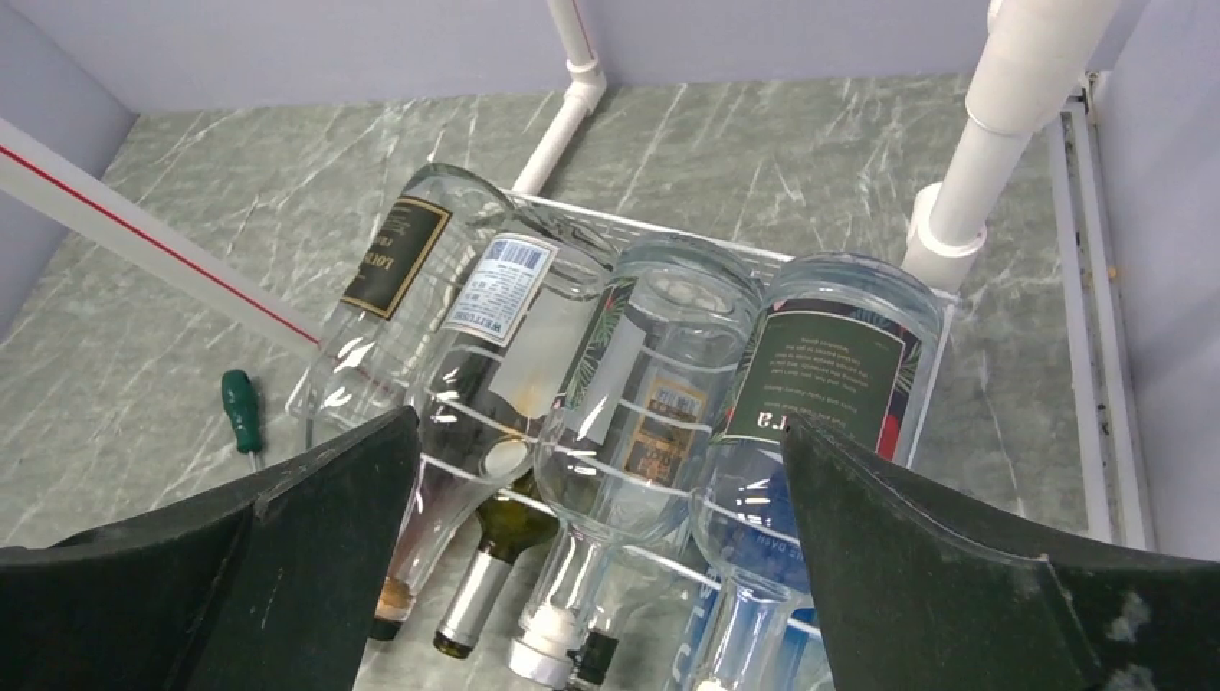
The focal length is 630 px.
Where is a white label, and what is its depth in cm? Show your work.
Pixel: (507, 279)
Endpoints: (475, 334), (527, 237)
Span in the image = sqrt((527 - 475)**2 + (334 - 237)**2) = 110 px
Actual span ~ 6.6 cm
Distance from the camera = focal length * actual span / span in the image = 630 * 6.6 / 110 = 37.8 cm
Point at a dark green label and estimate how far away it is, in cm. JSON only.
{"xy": [822, 376], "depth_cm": 27.9}
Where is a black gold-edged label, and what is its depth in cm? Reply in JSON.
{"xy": [386, 256], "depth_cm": 39.1}
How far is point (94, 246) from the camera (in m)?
0.77
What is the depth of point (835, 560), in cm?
11.0
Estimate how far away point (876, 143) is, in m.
0.57
